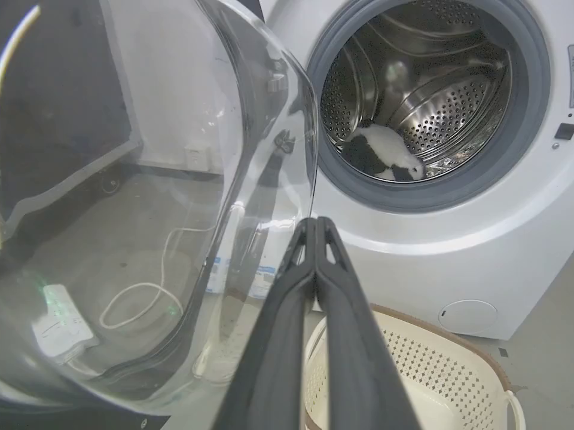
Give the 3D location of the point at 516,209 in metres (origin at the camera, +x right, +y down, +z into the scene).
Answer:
(0.370, -0.008, 0.432)

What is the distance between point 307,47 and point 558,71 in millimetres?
329

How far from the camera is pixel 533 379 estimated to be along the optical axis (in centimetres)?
54.4

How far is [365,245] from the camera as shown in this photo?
21.23 inches

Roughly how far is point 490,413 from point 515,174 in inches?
14.67

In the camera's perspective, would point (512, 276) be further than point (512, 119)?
Yes

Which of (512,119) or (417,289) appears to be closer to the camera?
(512,119)

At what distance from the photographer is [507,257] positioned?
18.44 inches

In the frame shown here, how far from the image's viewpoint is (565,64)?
0.316 m

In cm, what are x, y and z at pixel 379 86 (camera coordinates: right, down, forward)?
(23.9, -33.3, 72.9)

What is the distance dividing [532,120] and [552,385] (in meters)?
0.553

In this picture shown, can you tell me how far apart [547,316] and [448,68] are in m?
0.660

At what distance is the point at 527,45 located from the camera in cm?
31.5

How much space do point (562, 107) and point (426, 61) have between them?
368mm

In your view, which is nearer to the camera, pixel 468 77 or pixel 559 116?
pixel 559 116

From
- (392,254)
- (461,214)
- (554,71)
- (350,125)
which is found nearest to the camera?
(554,71)

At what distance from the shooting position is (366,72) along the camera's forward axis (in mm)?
701

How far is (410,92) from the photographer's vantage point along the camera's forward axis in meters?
0.704

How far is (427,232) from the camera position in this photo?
0.500m

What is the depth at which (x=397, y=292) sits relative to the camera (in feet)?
1.902

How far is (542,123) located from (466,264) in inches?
10.18

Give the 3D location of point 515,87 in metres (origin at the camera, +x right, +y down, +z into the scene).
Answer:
(0.314, -0.177, 0.362)

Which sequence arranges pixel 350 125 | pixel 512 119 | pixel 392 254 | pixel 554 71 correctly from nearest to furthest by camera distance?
pixel 554 71, pixel 512 119, pixel 392 254, pixel 350 125
